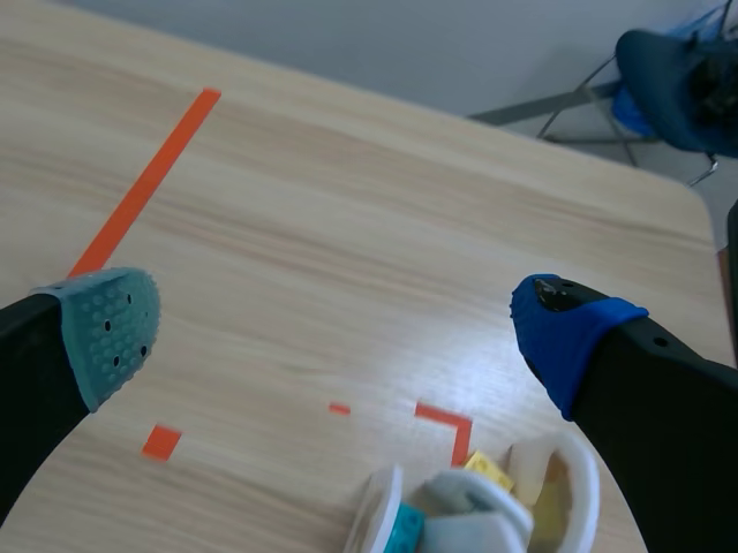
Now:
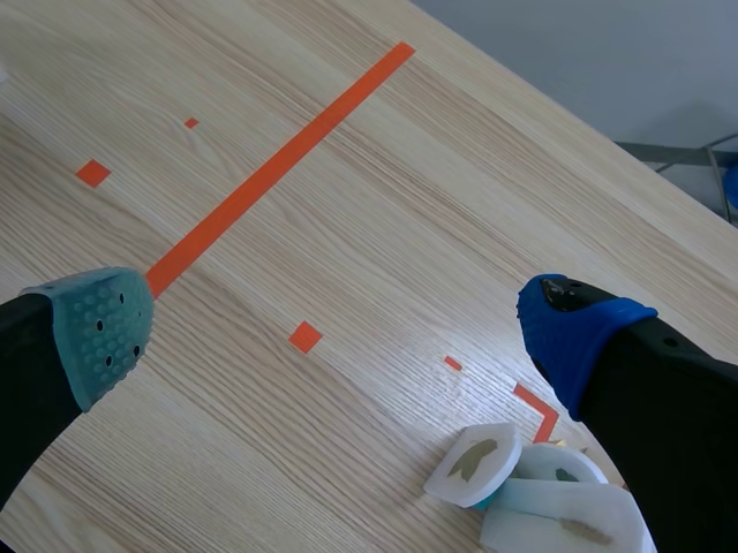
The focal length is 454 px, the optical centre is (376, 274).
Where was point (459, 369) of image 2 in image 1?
[347, 412]
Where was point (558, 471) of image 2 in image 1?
[468, 497]
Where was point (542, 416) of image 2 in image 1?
[454, 430]
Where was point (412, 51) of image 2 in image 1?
[218, 94]
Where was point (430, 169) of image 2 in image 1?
[265, 208]
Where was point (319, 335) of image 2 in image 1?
[178, 434]
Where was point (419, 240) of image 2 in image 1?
[269, 287]
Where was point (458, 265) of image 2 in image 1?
[319, 299]
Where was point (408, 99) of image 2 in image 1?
[225, 144]
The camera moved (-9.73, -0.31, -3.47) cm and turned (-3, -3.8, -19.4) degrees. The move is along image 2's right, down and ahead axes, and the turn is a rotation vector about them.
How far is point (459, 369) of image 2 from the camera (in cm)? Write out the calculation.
Same point in image 1: (347, 412)
Lens distortion: small
Without the rotation = (347, 412) rotated by (3, 3.8, 19.4) degrees = (337, 374)
Parallax in x = 337 - 459 = -122 px
Pixels from centre = 337 - 376 = -39 px
Depth = (focal length * move right - pixels from centre * move ahead) / parallax = (454 * (-9.73) - (-39) * (-3.47)) / (-122) = (-4417.42 - 135.33) / (-122) = -4552.75 / (-122) = 37.3 cm
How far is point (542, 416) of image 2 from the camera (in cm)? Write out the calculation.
Same point in image 1: (454, 430)
Lens distortion: small
Without the rotation = (454, 430) rotated by (3, 3.8, 19.4) degrees = (431, 427)
Parallax in x = 431 - 542 = -111 px
Pixels from centre = 431 - 376 = 55 px
Depth = (focal length * move right - pixels from centre * move ahead) / parallax = (454 * (-9.73) - 55 * (-3.47)) / (-111) = (-4417.42 - (-190.85)) / (-111) = -4226.57 / (-111) = 38.1 cm
